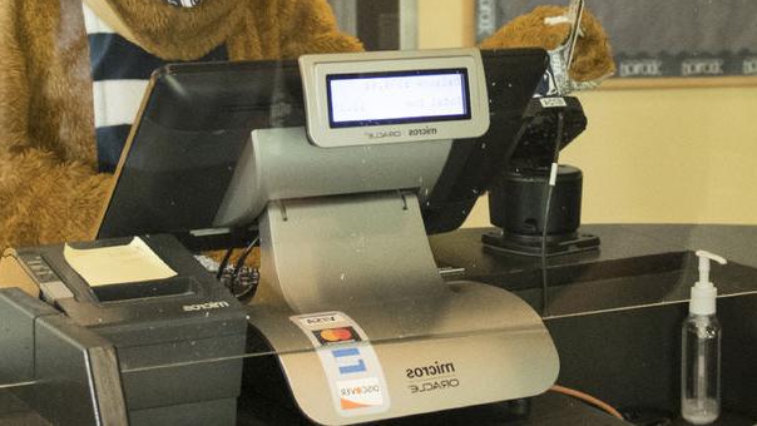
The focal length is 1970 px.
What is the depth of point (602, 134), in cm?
190.8
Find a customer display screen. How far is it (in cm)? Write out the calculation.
Position in the image: (397, 97)
Edges: (328, 100), (468, 94)
Span in pixels = sqrt((468 - 328)^2 + (100 - 94)^2) = 140 px
True span: about 11.5 cm
Distance = focal length * true span / span in pixels = 1970 * 11.5 / 140 = 161.8 cm
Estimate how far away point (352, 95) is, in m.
1.628
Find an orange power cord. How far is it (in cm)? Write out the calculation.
Position in the image: (588, 400)
Edges: (553, 386), (623, 417)
Span in pixels = sqrt((623 - 553)^2 + (417 - 386)^2) = 77 px
True span: about 6.7 cm
Distance = focal length * true span / span in pixels = 1970 * 6.7 / 77 = 171.4 cm
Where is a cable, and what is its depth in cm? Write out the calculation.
Position in the image: (548, 207)
Edges: (543, 310), (560, 109)
Span in pixels = sqrt((560 - 543)^2 + (310 - 109)^2) = 202 px
True span: about 18.4 cm
Distance = focal length * true span / span in pixels = 1970 * 18.4 / 202 = 179.4 cm
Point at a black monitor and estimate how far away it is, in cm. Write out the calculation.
Position in the image: (272, 98)
Edges: (122, 158), (524, 120)
Span in pixels = sqrt((524 - 122)^2 + (158 - 120)^2) = 404 px
True span: about 33.1 cm
Distance = focal length * true span / span in pixels = 1970 * 33.1 / 404 = 161.4 cm
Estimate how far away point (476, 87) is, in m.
1.658
